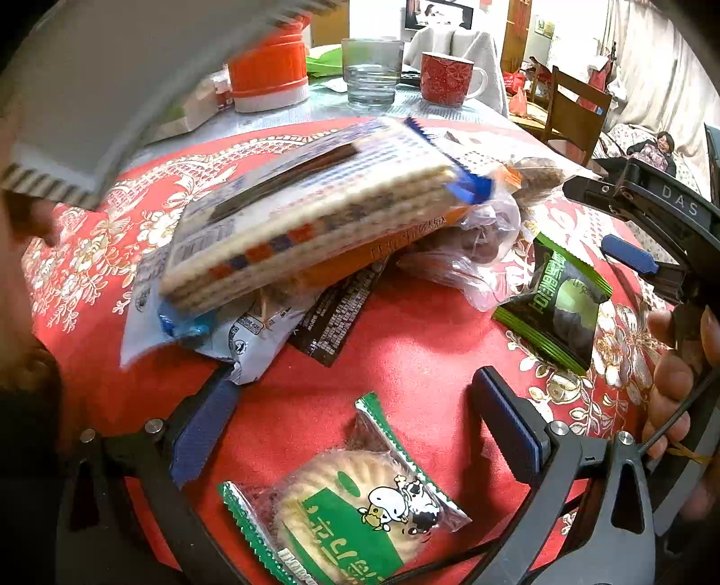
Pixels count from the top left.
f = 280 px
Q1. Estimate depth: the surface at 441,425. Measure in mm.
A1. 105 millimetres

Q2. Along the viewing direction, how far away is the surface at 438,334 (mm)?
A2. 130 millimetres

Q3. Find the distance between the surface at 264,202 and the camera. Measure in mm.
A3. 100 millimetres

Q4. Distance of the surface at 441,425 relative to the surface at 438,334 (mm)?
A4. 45 millimetres

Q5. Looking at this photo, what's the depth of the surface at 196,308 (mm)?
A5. 97 millimetres

